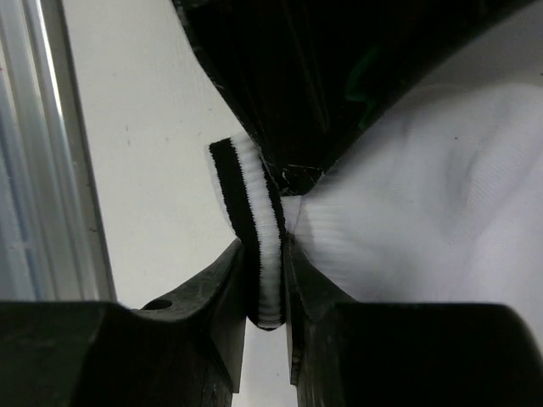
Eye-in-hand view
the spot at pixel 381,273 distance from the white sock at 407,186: 38 mm
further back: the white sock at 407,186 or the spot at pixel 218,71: the white sock at 407,186
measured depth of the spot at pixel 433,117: 122 mm
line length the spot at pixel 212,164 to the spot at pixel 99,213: 117 mm
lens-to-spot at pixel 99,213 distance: 206 mm
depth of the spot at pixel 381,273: 139 mm
